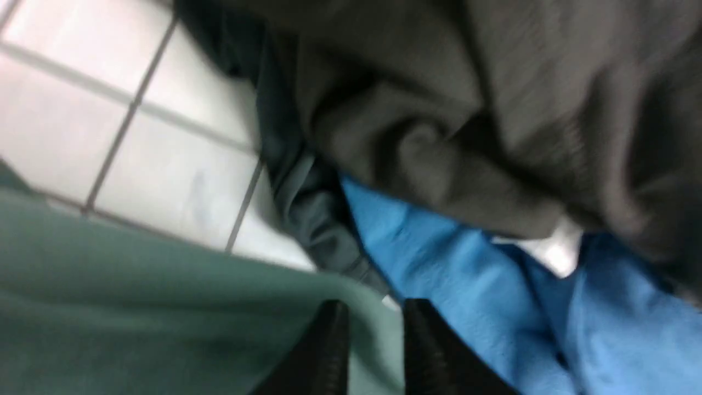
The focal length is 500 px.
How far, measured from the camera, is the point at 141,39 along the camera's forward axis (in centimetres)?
19.0

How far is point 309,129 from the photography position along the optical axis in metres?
0.17

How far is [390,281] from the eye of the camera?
0.602 ft

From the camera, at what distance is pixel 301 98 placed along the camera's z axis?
17.3 cm

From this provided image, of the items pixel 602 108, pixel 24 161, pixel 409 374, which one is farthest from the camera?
pixel 24 161

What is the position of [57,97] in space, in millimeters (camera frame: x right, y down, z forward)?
(-107, -38, 176)

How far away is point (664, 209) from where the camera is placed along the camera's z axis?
0.509ft

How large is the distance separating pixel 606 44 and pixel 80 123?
0.560 ft

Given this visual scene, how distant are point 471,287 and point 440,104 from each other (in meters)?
0.08

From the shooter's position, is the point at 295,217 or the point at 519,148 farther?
the point at 295,217

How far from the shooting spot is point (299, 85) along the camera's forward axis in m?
0.17

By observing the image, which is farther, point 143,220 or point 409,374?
point 143,220

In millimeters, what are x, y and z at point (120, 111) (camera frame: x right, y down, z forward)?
(-88, -35, 182)

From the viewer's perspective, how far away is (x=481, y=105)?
144 mm

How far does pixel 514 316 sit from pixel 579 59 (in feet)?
0.37

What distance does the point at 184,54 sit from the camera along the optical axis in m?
0.19

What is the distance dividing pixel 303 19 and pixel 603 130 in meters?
0.10

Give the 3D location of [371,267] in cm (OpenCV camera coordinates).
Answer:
(0.4, 2.3, 18.6)

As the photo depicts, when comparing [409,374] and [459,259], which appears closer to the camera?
[409,374]

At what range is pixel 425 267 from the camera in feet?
0.62

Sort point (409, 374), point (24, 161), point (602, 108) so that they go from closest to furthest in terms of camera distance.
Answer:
point (409, 374) < point (602, 108) < point (24, 161)

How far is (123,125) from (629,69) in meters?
0.17

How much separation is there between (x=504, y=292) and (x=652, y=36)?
11.2cm
